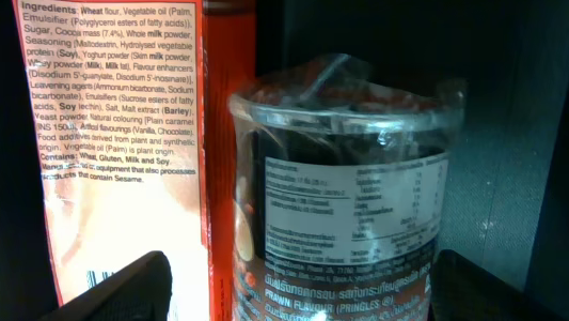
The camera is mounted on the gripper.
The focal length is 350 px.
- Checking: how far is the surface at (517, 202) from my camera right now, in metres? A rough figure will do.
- approx. 0.14 m
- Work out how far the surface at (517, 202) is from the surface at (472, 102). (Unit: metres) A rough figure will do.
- approx. 0.05 m
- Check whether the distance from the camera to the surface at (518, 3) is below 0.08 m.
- no
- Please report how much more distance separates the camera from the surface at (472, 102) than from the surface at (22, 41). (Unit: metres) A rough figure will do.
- approx. 0.03 m
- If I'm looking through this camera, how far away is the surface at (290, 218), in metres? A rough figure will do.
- approx. 0.08 m
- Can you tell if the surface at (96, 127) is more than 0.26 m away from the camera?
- no
